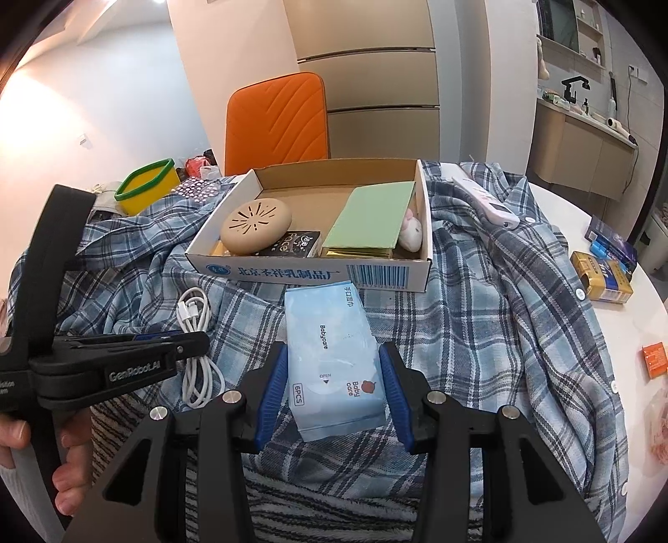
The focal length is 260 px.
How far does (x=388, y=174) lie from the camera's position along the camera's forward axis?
12.26 inches

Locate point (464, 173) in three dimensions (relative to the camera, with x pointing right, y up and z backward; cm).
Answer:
(20.9, 17.3, -34.6)

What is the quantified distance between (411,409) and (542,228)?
25.7 cm

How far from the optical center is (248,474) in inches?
4.88

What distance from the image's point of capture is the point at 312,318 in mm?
130

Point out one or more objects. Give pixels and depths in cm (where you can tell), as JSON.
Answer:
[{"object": "small pink toy", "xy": [411, 230], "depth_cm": 21.8}, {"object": "striped towel", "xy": [334, 506]}, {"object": "yellow basket", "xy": [146, 184], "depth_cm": 34.7}, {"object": "cardboard box", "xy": [309, 272], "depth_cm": 21.7}, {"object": "light blue wipes pack", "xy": [334, 355], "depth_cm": 11.4}, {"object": "cable", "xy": [196, 326]}]

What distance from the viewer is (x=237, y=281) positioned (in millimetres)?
254

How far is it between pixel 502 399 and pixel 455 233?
17.8cm

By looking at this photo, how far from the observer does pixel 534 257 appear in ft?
0.557

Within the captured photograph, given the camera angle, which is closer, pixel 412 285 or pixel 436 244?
pixel 412 285

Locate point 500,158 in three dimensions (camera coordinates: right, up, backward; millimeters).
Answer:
(767, 568, -895)

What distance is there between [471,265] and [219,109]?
5.884 feet

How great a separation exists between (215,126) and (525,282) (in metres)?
1.896

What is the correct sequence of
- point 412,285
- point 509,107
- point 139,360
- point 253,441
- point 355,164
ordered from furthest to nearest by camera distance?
point 509,107 → point 355,164 → point 412,285 → point 139,360 → point 253,441

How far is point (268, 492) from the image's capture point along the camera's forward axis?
113 millimetres

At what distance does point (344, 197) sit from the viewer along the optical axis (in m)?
0.320

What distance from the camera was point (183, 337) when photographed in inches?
6.23

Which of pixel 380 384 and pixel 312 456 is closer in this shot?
pixel 380 384
